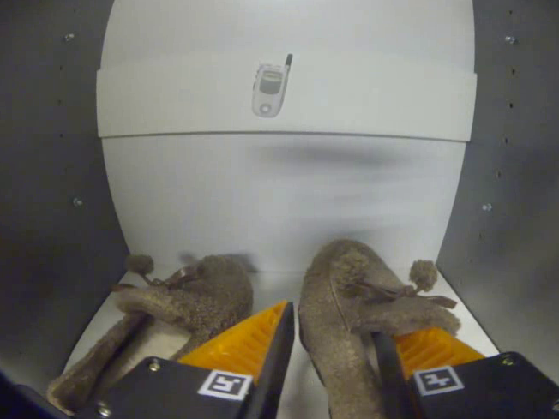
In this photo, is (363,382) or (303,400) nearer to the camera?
(363,382)

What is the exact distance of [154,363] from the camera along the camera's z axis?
0.07 m

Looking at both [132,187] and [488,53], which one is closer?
[488,53]

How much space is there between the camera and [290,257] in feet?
0.85

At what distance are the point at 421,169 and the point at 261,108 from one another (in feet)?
0.47

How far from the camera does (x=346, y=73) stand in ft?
0.59

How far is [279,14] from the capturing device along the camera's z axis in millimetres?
164

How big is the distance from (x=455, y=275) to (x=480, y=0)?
29.9cm

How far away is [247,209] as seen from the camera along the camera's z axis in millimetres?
236

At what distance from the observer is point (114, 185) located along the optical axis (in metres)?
0.23

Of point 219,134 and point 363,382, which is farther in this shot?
point 219,134

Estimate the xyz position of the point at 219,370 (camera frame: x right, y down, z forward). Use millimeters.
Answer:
(-24, 64, 82)

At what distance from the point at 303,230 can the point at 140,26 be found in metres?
0.26

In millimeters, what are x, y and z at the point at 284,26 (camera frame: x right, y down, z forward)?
(-4, -155, 168)

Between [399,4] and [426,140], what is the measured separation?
0.451ft

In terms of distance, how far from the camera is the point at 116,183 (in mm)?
230

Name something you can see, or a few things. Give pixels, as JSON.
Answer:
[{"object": "shoe cabinet", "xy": [35, 156]}]

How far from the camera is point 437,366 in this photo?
0.07m
